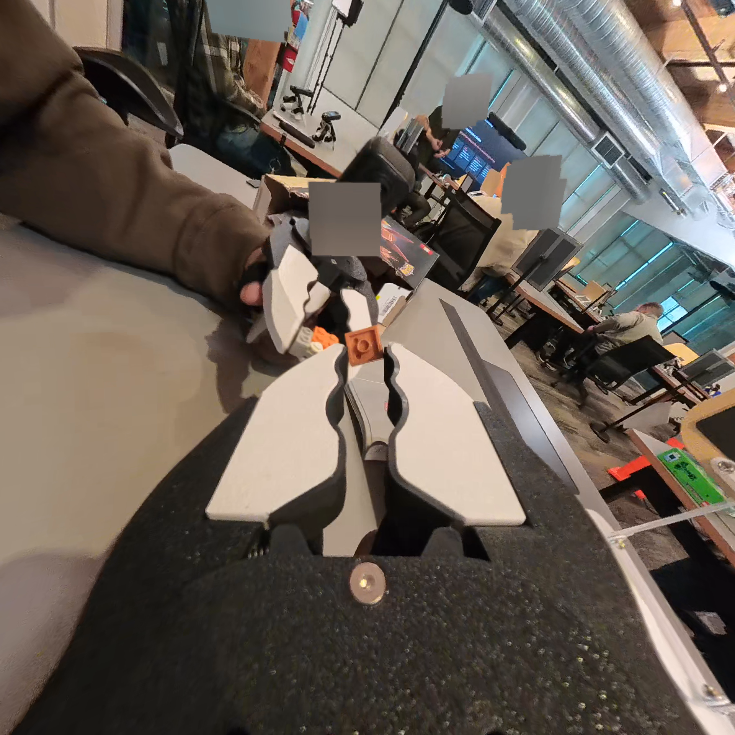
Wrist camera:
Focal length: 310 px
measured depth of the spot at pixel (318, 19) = 15 feet
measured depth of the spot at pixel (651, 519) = 8 feet
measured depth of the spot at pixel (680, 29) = 11 feet
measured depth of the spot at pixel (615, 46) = 11 feet
